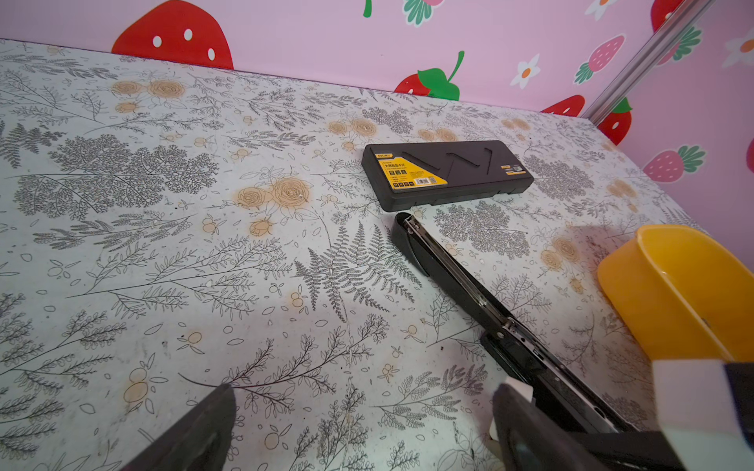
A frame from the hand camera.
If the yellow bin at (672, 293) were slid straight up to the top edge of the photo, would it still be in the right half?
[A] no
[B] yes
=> B
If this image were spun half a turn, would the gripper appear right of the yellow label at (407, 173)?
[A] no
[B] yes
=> B
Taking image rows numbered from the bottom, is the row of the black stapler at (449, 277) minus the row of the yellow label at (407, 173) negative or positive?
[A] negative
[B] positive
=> A
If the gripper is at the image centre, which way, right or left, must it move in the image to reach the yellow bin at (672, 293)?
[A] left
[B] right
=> B
